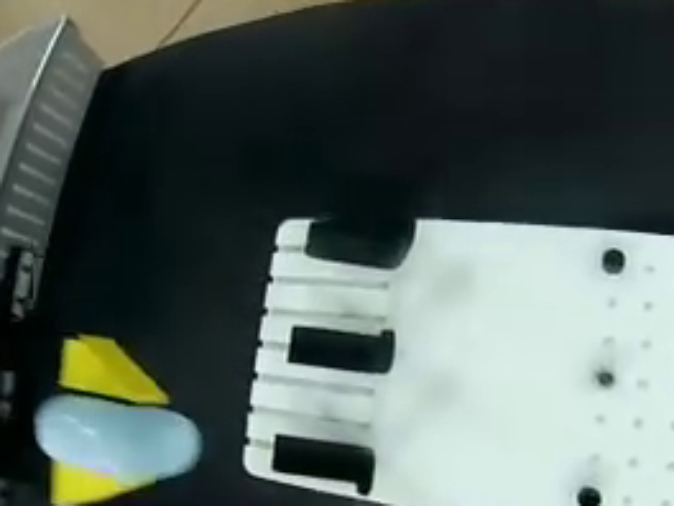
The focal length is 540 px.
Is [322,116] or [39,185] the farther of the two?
[39,185]

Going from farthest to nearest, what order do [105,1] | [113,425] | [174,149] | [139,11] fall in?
[105,1], [139,11], [174,149], [113,425]

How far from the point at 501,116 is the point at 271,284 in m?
0.171

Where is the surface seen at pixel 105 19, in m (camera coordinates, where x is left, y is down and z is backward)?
(1.028, -1.040, -2.039)

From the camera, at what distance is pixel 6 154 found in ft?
1.367

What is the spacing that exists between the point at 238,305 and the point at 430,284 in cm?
12.9

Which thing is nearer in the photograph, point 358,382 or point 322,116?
point 358,382

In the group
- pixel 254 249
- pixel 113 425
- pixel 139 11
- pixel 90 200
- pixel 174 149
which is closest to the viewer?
pixel 113 425

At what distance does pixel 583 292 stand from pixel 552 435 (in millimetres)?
75

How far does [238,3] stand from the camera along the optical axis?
165.7 centimetres

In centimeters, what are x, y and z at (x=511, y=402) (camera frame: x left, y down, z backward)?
(-8.6, 7.4, -25.1)

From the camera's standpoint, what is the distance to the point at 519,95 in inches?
12.11

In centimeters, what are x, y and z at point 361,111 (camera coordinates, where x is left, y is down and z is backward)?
(-1.3, -9.4, -35.1)

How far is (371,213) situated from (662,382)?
0.189 meters

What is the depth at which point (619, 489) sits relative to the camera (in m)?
0.215

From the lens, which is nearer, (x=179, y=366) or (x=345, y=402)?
(x=345, y=402)

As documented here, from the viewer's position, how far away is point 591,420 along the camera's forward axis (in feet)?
0.761

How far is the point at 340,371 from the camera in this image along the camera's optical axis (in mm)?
295

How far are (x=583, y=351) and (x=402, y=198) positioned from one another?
0.450ft

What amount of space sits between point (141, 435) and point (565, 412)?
0.638ft

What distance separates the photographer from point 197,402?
339mm

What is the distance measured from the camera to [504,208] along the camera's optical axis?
0.290 m

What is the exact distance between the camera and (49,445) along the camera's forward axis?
0.512ft
